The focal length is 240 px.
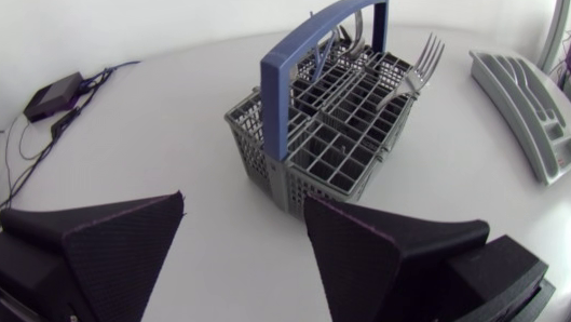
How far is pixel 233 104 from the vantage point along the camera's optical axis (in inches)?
16.81

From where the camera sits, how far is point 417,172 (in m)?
0.325

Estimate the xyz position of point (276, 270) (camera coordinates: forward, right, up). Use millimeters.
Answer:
(265, -7, -128)

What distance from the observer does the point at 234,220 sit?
30.3cm

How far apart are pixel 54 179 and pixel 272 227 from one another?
0.467 meters

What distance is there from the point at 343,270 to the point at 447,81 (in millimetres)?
544

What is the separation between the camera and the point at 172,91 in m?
0.468

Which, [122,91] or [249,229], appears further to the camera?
[122,91]

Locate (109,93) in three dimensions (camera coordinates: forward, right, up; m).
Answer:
(0.494, -0.451, 0.167)

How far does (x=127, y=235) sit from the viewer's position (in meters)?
0.059

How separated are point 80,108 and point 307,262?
63.6 cm

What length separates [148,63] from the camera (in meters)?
0.556

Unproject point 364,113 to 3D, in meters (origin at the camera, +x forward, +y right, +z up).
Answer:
(0.237, 0.081, 0.046)

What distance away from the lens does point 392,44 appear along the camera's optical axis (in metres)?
0.523

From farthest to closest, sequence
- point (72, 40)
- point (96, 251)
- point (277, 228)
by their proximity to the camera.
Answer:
point (72, 40) > point (277, 228) > point (96, 251)

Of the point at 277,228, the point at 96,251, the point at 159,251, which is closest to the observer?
the point at 96,251

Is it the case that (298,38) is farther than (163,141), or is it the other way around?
(163,141)

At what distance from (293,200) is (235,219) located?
89 mm

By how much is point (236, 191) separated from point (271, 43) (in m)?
0.395

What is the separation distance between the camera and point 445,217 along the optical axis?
281 millimetres

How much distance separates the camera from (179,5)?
47.7 cm

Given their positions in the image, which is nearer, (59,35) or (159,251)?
(159,251)

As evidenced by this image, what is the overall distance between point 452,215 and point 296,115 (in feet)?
0.863
